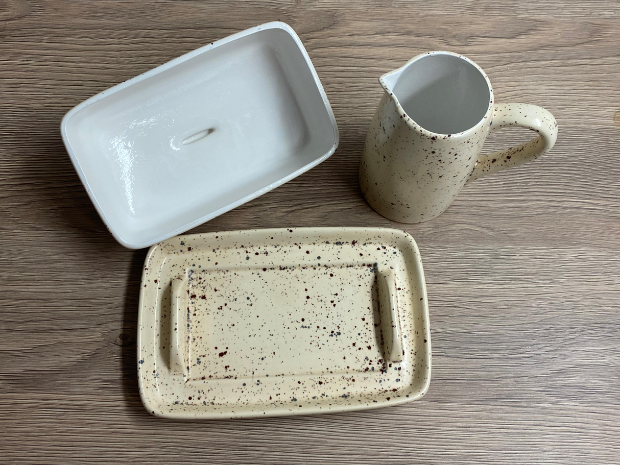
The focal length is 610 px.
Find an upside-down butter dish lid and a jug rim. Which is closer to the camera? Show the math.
Upside-down butter dish lid: at (200, 133), depth ≈ 42.2 cm
Jug rim: at (411, 120), depth ≈ 32.9 cm
Comparison: 32.9 < 42.2
Closer: jug rim
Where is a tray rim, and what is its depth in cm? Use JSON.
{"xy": [304, 410], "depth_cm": 38.6}
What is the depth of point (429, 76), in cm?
36.5
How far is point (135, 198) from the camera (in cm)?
41.3
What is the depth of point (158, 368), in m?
0.39
